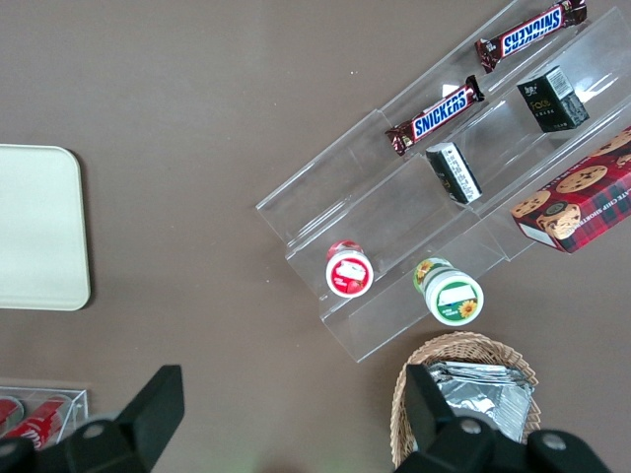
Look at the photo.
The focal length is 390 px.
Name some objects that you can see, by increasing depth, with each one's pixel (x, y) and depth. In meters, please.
1. white round container: [452, 296]; 0.369 m
2. white round container: [349, 273]; 0.403 m
3. chocolate bar: [455, 175]; 0.433 m
4. chocolate bar: [402, 137]; 0.507 m
5. silver foil package: [500, 396]; 0.583 m
6. clear plastic bin: [358, 188]; 0.591 m
7. wicker basket: [469, 347]; 0.624 m

